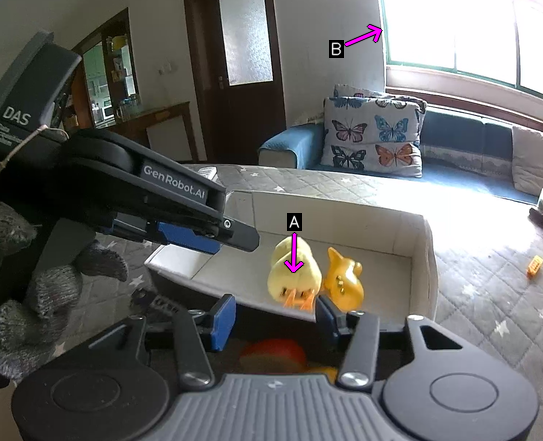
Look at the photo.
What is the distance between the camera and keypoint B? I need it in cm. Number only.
144.6
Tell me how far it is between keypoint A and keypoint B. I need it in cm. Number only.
197.5
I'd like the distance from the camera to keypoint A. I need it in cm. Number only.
25.7
